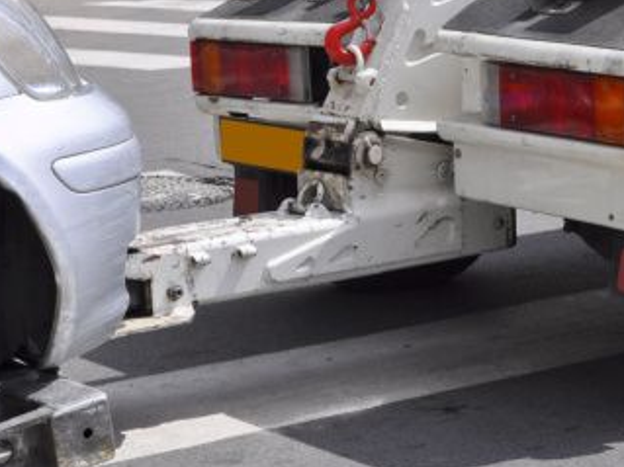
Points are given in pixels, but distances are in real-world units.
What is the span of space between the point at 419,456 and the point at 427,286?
1.76 m

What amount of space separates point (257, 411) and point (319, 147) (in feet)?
2.47

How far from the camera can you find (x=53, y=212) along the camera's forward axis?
442 cm

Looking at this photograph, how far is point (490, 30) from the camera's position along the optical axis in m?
5.62

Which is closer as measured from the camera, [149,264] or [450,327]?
[149,264]

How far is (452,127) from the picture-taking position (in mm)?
5686

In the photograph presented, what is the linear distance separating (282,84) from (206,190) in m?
2.52

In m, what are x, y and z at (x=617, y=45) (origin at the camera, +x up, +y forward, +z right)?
(0.47, 5.21, 0.76)

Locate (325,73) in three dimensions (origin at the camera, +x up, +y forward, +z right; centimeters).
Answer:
(47, 612, 4)

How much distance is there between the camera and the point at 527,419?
5.68 meters

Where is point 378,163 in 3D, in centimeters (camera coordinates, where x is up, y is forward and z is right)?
(19, 575, 18)

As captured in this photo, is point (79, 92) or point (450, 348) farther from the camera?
point (450, 348)

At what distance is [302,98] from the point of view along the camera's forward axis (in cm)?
615

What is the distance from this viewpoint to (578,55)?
5.27 metres

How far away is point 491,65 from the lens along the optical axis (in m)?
5.57

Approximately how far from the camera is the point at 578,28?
539cm

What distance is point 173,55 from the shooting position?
1272 centimetres

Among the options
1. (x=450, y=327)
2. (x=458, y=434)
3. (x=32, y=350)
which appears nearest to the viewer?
(x=32, y=350)

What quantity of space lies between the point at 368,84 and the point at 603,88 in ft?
2.62

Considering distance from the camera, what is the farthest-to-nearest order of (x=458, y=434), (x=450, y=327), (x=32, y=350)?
(x=450, y=327)
(x=458, y=434)
(x=32, y=350)

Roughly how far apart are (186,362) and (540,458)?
4.62ft

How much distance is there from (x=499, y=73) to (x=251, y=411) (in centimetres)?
117

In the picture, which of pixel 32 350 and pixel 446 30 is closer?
pixel 32 350
